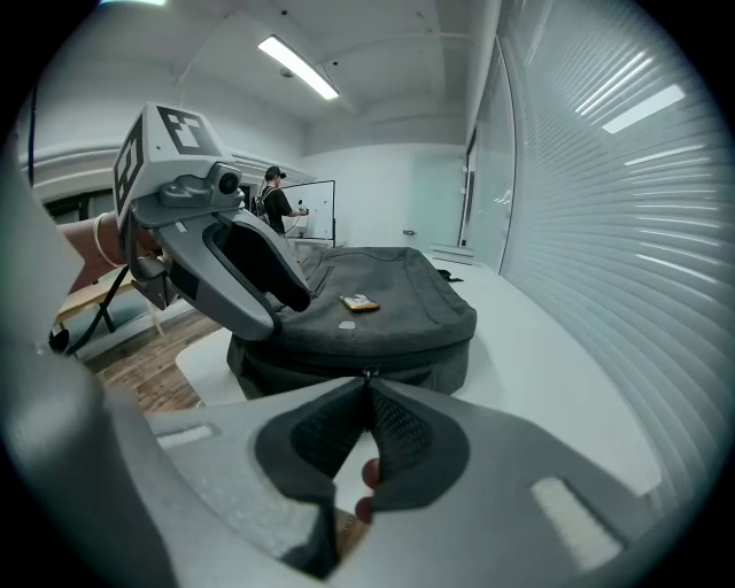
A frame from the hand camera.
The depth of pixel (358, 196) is 2943 mm.
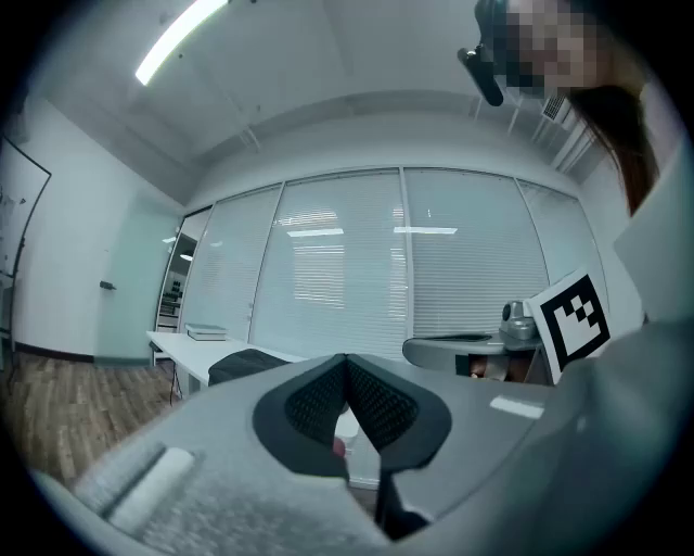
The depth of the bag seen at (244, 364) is 459 mm.
